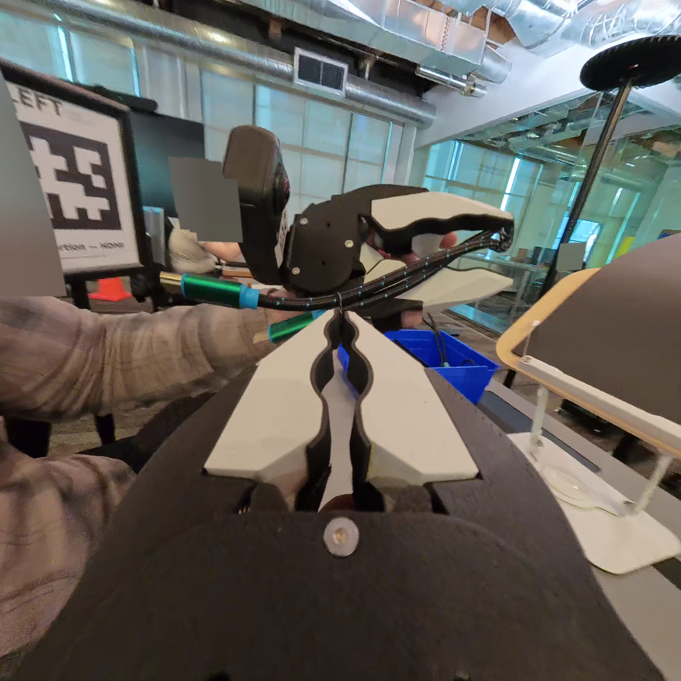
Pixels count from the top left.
<question>How much distance separates the camera from the point at (616,220)?
a) 4.5 meters b) 2.2 meters</question>
<answer>a</answer>
<question>is the camera less than 2 meters away from the point at (328,16)
a) Yes b) No</question>
<answer>b</answer>
<question>depth from camera for the point at (398,375)
Round it.</question>
<answer>0.1 meters</answer>
<question>Camera-to-point at (216,91) range?
a) 2.1 meters b) 1.1 meters c) 4.1 meters</question>
<answer>c</answer>
<question>How far into the scene is the point at (114,308), counting from the camera?
a) 5.5 meters b) 2.9 meters</question>
<answer>b</answer>
<question>In terms of depth, which comes first from the camera: the point at (184,90) or the point at (662,268)?
a) the point at (184,90) b) the point at (662,268)</question>
<answer>b</answer>
<question>How far from the point at (328,16) is the point at (216,91)?
a) 1.3 meters b) 2.4 meters</question>
<answer>b</answer>
